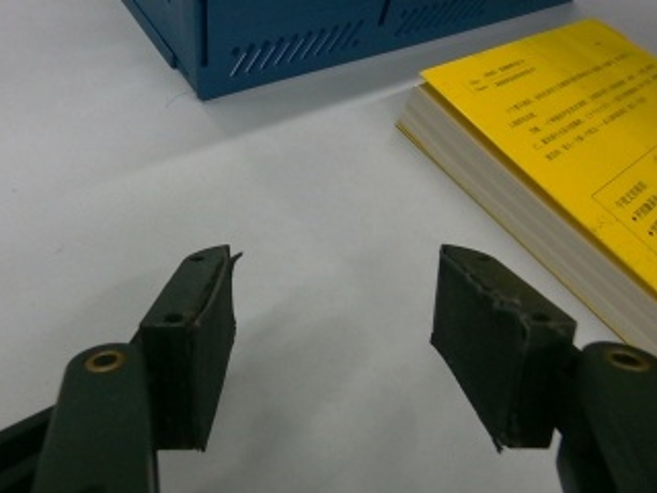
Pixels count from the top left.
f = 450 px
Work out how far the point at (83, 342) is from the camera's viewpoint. ~4.4 in.
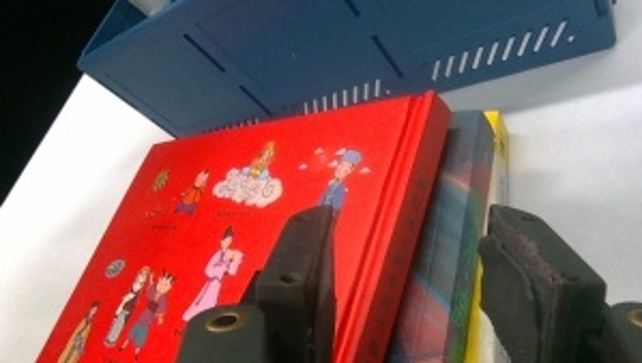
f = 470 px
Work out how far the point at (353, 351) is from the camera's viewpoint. ~4.4 in.
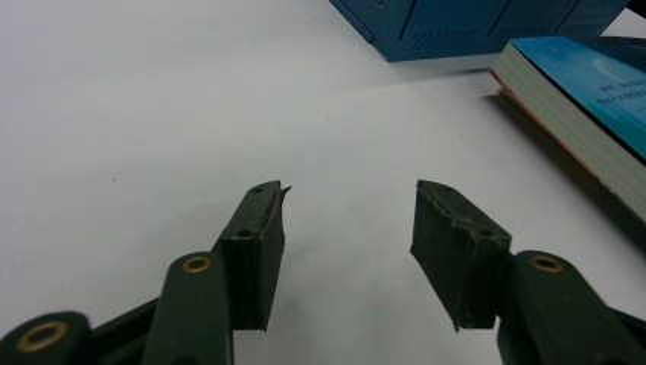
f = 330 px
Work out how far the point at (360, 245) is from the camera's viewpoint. ~5.1 in.
